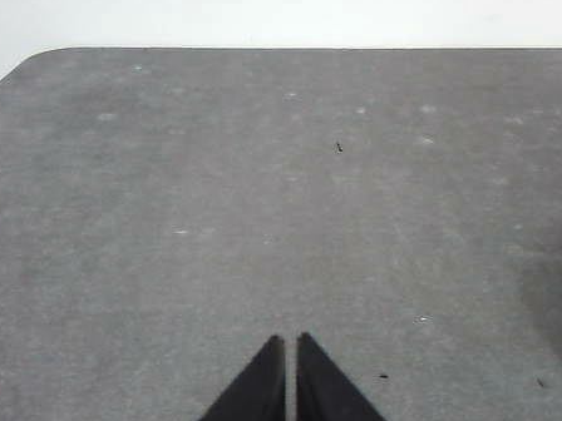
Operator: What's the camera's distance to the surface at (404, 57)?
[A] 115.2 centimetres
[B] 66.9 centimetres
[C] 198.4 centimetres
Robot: [B]
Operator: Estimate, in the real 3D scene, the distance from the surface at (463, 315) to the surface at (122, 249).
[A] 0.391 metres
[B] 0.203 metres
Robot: [B]
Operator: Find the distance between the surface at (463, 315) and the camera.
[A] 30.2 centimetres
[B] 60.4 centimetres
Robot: [A]
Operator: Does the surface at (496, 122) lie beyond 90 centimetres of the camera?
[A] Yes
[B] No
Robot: [B]
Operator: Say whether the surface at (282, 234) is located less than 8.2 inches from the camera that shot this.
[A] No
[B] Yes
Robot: [A]
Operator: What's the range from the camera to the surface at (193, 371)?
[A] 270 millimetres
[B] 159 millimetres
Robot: [A]
